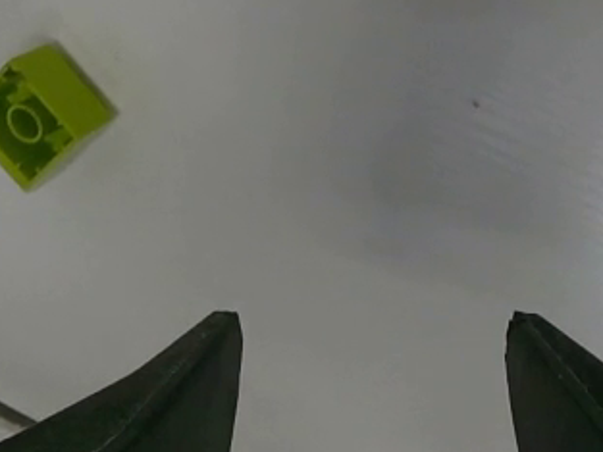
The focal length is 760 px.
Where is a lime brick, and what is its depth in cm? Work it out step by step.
Pixel: (37, 112)
Edges: (1, 72), (70, 152)
Apparent size = √((70 - 1)² + (152 - 72)²) = 106 px
Physical size ≈ 3.3 cm
Distance = focal length · physical size / apparent size = 760 · 3.3 / 106 = 23.7 cm
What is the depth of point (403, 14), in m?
0.212
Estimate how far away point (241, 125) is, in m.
0.244
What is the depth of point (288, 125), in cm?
24.0
